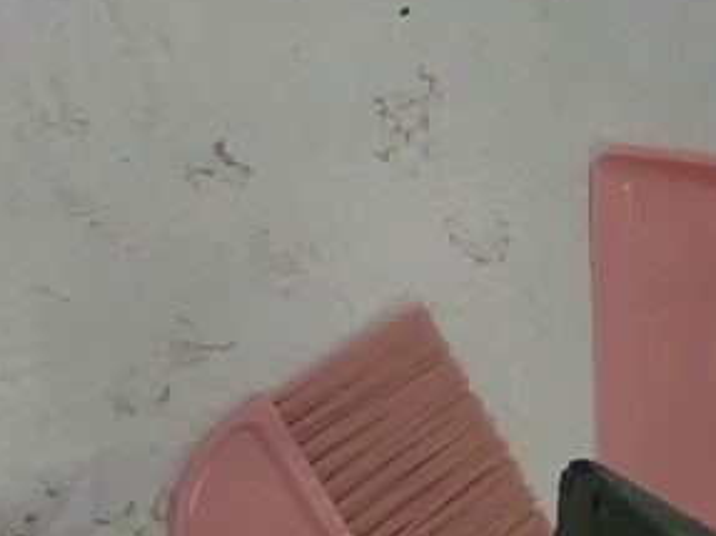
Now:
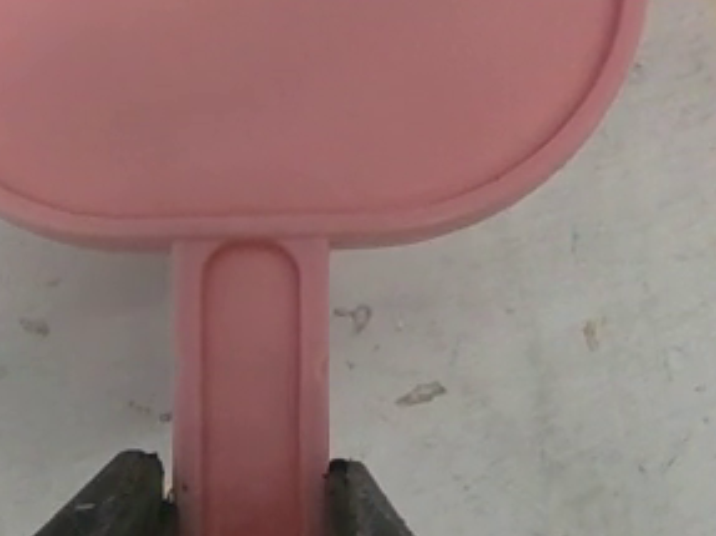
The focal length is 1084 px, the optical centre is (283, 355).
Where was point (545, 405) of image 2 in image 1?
out of view
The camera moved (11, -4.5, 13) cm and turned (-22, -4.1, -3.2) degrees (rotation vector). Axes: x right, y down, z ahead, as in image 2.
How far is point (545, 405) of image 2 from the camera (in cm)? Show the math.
Same point in image 1: out of view, so can't triangulate
Depth by eye ≈ 24.7 cm
